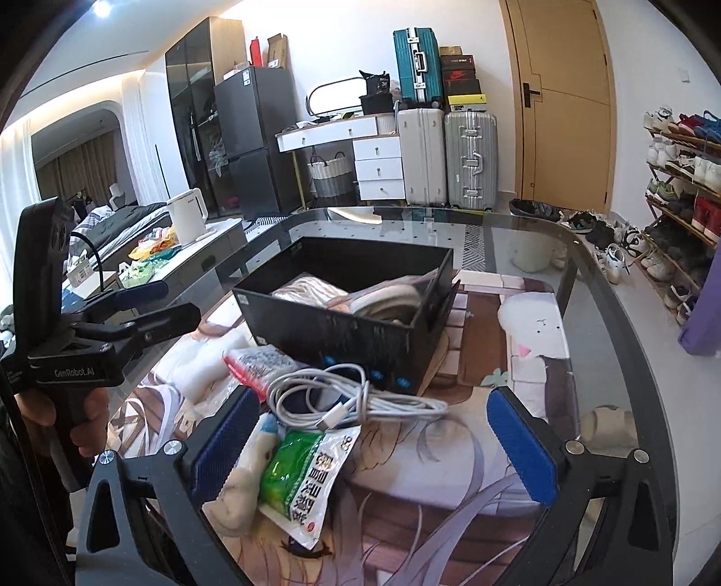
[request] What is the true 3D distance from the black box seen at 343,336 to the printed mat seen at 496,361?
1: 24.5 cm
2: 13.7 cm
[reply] 2
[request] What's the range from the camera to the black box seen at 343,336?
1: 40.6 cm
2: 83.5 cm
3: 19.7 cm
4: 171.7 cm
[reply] 3
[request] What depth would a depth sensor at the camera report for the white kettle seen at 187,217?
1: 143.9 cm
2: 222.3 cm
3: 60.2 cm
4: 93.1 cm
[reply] 4
